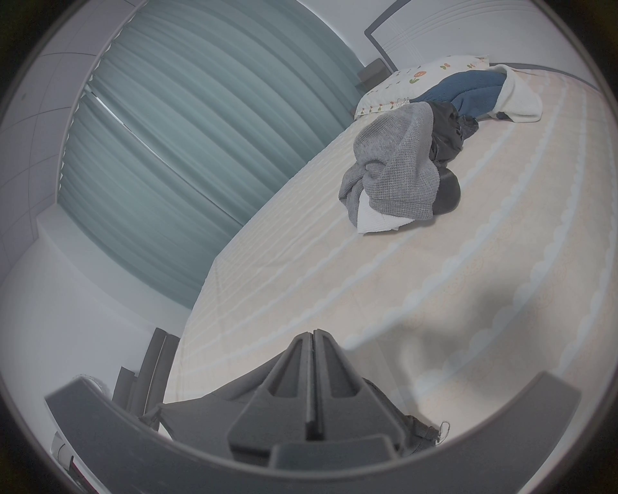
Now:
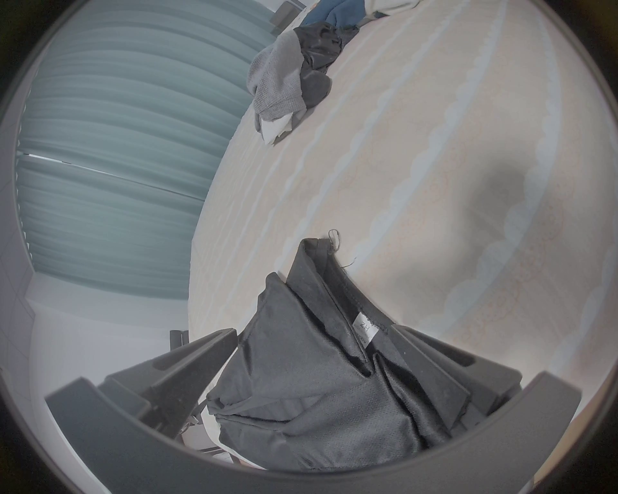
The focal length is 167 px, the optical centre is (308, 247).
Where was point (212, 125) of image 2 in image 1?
[276, 158]
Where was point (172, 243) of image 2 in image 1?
[194, 249]
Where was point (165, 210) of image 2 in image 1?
[200, 217]
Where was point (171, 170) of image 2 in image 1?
[221, 184]
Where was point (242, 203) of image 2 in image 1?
[300, 282]
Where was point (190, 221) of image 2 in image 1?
[220, 237]
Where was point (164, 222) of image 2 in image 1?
[195, 227]
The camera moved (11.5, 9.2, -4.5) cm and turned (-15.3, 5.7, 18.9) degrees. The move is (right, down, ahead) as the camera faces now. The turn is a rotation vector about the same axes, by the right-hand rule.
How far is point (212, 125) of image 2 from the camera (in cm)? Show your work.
Match in image 1: (276, 158)
Lens distortion: too large to triangulate
Depth: about 101.8 cm
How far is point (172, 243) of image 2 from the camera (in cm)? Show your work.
Match in image 1: (194, 249)
Lens distortion: too large to triangulate
Depth: about 155.0 cm
